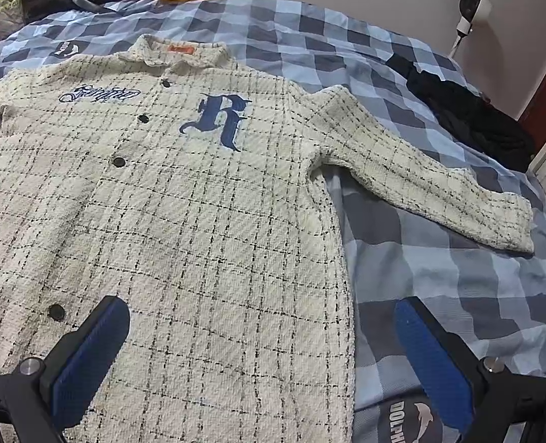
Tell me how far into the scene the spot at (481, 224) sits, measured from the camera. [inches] 16.0 inches.
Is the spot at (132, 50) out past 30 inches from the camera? no
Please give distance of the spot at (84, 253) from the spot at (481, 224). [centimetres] ~52.8 centimetres
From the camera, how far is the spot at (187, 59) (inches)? Roughly 20.4 inches.
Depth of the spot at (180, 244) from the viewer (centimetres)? 29.8 centimetres or so.
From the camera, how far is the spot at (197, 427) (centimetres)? It's 20.0 centimetres away.
